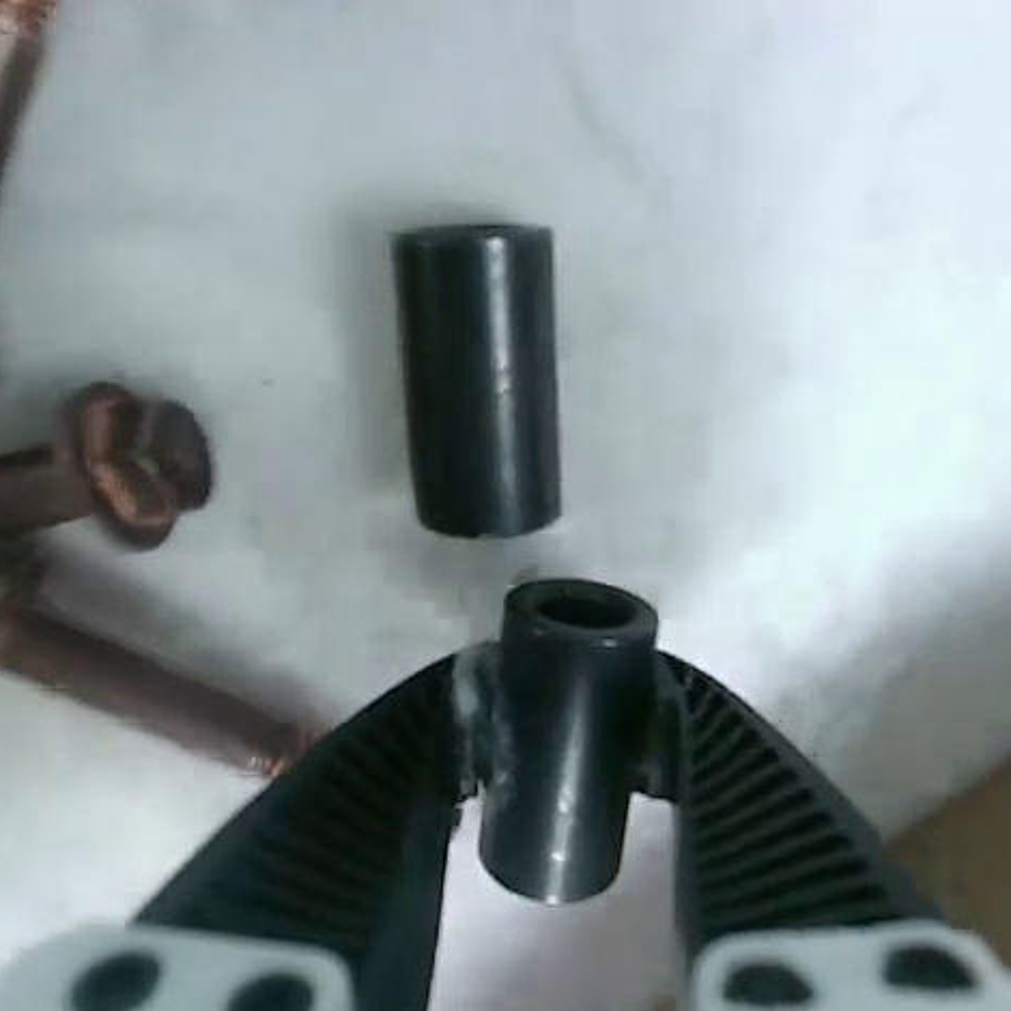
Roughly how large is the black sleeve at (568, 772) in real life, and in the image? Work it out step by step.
Real size ≈ 4.0 cm
Endpoints: (566, 902), (572, 580)
Size in the image = √((572 - 566)² + (902 - 580)²) = 322 px
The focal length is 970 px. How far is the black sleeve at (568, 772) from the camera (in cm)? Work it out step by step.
Depth = focal length · real size / size in the image = 970 · 4.0 / 322 = 12.0 cm
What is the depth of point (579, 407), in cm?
12.3
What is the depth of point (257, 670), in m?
0.135
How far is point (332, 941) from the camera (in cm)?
8.2
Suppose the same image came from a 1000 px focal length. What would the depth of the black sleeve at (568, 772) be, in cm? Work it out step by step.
Depth = focal length · real size / size in the image = 1000 · 4.0 / 322 = 12.4 cm
